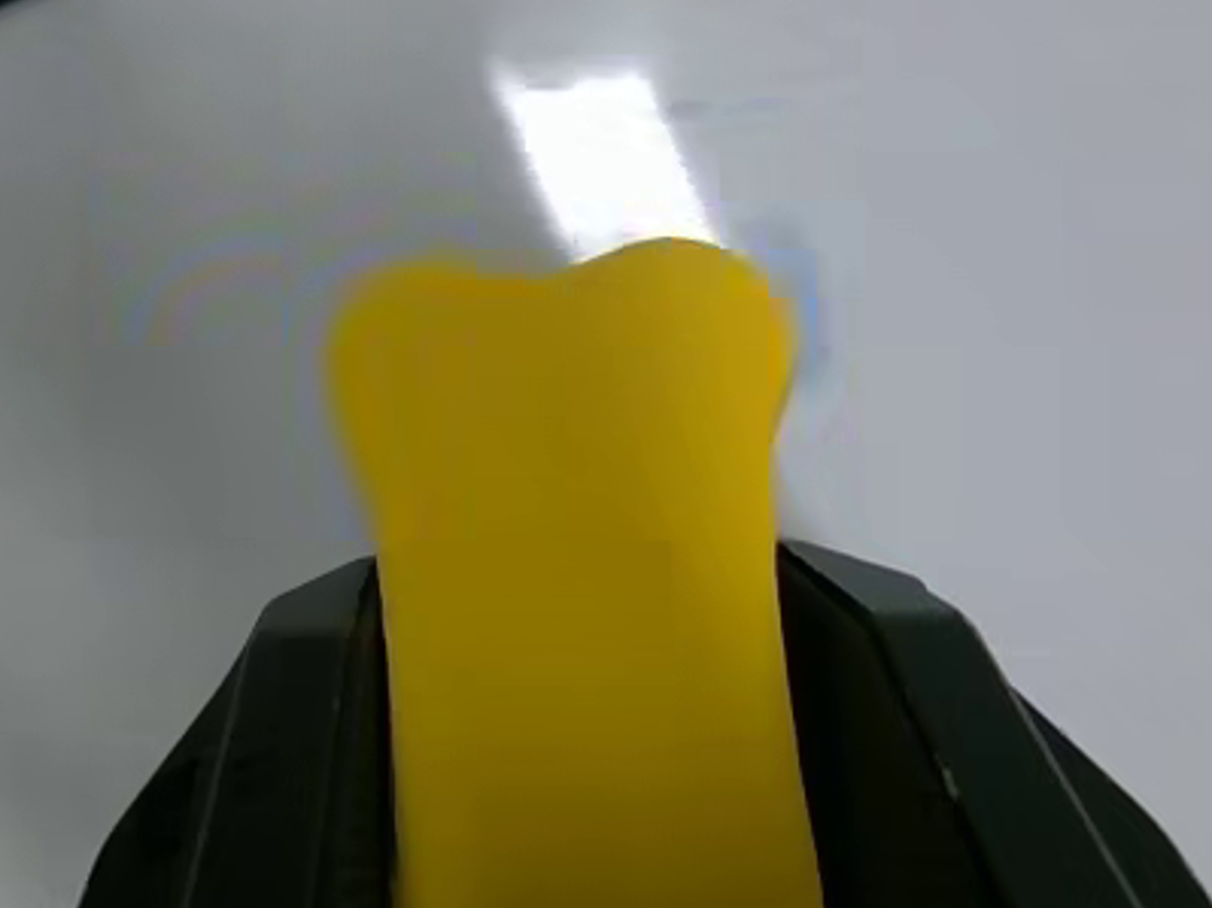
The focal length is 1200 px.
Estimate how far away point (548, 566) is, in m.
0.079
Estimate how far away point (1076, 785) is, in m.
0.066
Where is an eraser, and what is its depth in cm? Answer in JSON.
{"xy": [602, 736], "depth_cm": 7.8}
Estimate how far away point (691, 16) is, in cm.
11.5
